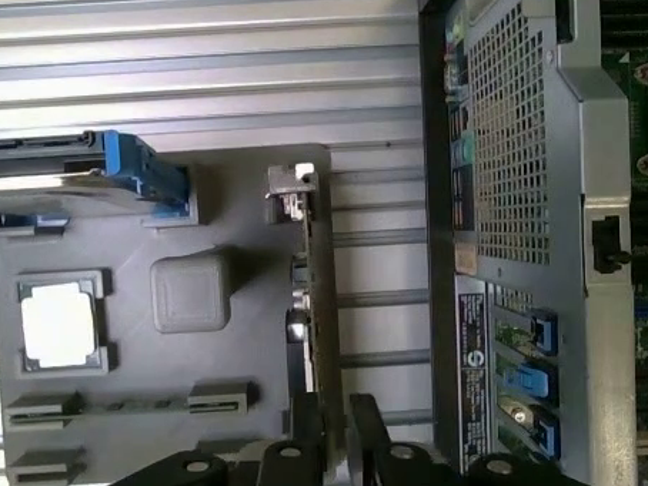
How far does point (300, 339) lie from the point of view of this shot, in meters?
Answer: 0.284 meters
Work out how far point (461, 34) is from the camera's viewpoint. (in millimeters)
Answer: 317 millimeters
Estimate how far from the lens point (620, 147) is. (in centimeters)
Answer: 19.6 centimeters
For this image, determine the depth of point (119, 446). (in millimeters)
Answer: 342 millimeters
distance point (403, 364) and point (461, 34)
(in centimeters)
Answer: 20.3 centimeters
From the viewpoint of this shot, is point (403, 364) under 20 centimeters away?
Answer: no
